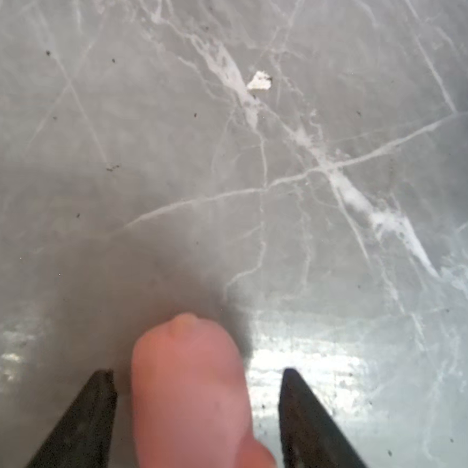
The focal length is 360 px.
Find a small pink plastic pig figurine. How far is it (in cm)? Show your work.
Pixel: (203, 458)
Edge pixels: (133, 414), (251, 411)
Span in the image = sqrt((251 - 133)^2 + (414 - 411)^2) = 118 px
Actual span ≈ 2.9 cm
Distance from the camera = focal length * actual span / span in the image = 360 * 2.9 / 118 = 8.8 cm
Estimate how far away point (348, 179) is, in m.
0.118
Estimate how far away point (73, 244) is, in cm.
10.3
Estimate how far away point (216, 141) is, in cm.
11.0
